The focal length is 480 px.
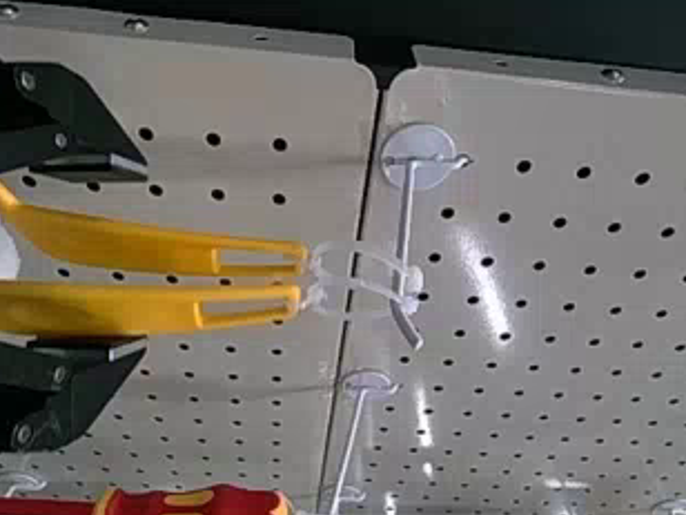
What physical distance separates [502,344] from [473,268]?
7.0 cm

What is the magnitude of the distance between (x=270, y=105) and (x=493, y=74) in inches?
3.67

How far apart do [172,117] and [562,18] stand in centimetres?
17.2

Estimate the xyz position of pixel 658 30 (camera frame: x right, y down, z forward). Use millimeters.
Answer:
(137, -99, 207)

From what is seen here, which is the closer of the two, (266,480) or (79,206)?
(79,206)

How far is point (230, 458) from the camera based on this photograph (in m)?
0.39

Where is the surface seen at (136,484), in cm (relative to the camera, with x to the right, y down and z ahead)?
(-17.9, 19.8, 41.7)

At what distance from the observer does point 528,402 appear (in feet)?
1.13

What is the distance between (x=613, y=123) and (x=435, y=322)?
14.1 centimetres

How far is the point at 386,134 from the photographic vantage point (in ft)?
0.69

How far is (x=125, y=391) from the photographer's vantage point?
1.087 ft

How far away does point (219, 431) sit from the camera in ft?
1.20

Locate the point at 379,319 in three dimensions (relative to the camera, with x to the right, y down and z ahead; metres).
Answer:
(0.022, 0.037, 0.287)

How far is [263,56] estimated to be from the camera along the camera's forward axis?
0.627 feet

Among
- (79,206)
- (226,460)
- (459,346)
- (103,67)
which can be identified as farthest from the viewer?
(226,460)

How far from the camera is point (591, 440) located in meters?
0.38

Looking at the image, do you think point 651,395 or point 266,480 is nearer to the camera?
point 651,395

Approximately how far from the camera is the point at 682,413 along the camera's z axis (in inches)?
14.13

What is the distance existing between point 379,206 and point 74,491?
0.39m

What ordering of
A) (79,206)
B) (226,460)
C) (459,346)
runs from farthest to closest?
(226,460) > (459,346) > (79,206)

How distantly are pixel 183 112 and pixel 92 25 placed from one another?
46 mm

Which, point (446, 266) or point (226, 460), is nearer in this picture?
point (446, 266)

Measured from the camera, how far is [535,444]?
1.261 ft
